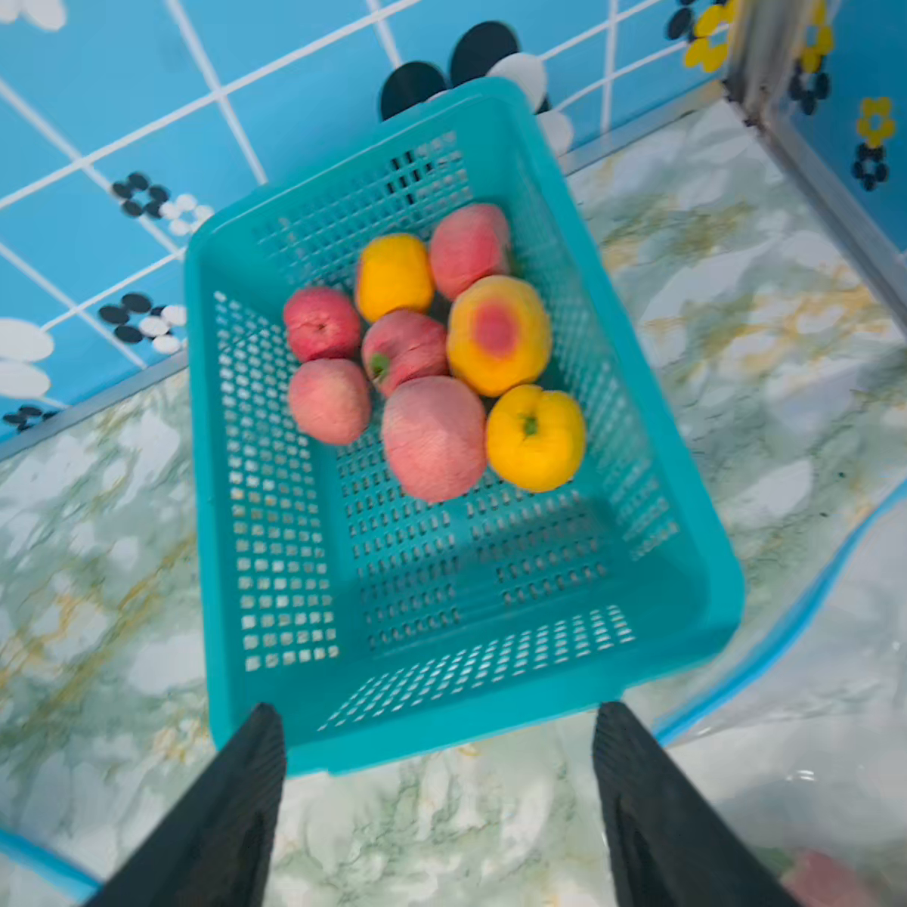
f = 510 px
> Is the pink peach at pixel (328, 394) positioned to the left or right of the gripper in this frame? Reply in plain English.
Left, judging by the image.
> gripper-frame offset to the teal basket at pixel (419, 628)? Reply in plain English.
Shift 6 mm to the left, 172 mm down and 194 mm forward.
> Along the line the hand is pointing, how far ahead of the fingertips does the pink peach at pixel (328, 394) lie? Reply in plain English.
Close to 272 mm.
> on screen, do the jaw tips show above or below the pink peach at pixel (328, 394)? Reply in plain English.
The jaw tips appear below the pink peach at pixel (328, 394) in the picture.
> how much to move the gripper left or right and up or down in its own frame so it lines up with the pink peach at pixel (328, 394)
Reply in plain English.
To center the pink peach at pixel (328, 394) on the tool axis, the gripper moves 71 mm to the left and 43 mm down.
